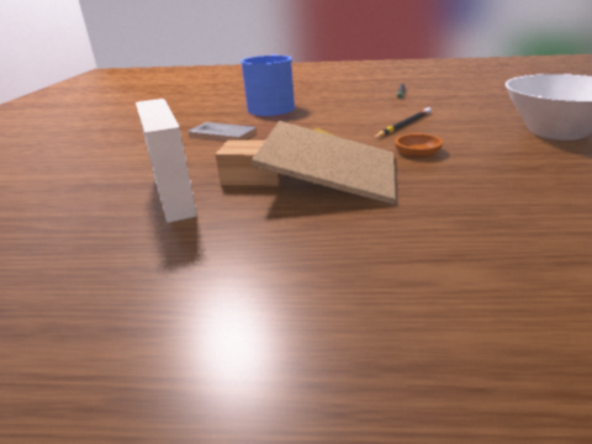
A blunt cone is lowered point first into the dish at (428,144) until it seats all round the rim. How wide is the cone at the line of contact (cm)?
4.9
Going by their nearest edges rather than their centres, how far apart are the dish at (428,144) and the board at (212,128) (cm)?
19.9
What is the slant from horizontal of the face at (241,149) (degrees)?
2
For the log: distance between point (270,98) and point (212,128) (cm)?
10.8
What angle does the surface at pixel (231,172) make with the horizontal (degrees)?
90
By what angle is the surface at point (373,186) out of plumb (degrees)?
75
